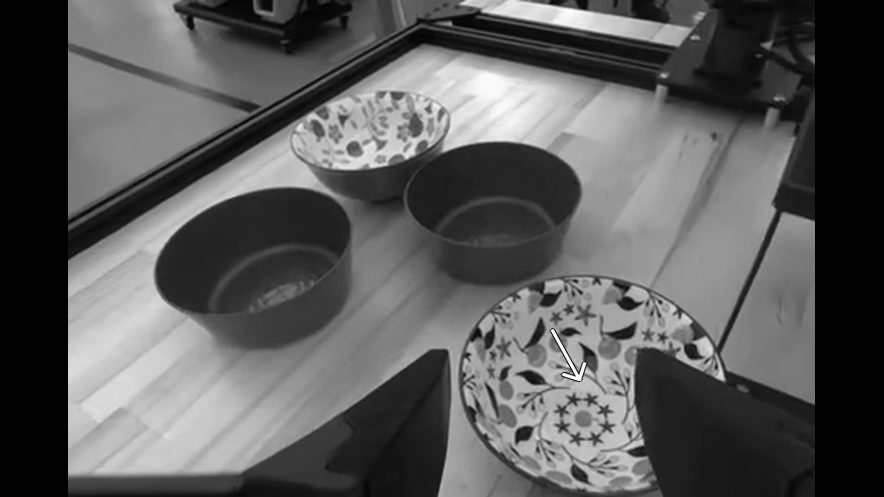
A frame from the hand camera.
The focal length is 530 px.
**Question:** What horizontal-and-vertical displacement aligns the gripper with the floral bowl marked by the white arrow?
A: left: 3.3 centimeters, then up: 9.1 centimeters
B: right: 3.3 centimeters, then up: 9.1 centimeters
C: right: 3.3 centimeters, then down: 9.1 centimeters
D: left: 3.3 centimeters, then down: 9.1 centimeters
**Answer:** C: right: 3.3 centimeters, then down: 9.1 centimeters

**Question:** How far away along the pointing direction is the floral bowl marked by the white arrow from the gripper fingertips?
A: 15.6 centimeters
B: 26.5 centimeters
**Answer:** A: 15.6 centimeters

